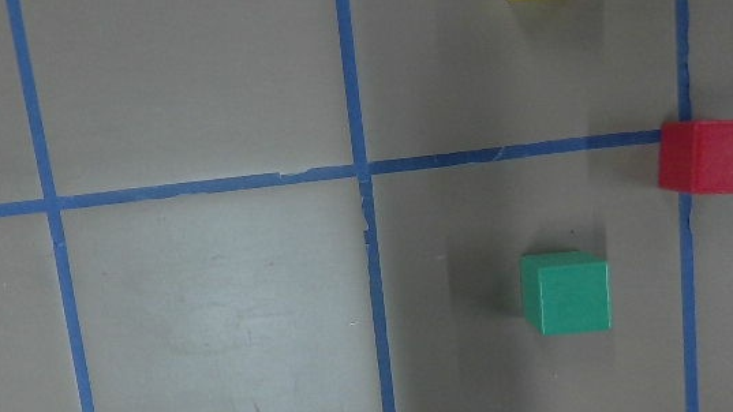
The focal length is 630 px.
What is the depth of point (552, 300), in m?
0.442
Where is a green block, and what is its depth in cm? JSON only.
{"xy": [565, 285], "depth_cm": 44.0}
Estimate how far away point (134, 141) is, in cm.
47.7
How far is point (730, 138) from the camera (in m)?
0.421
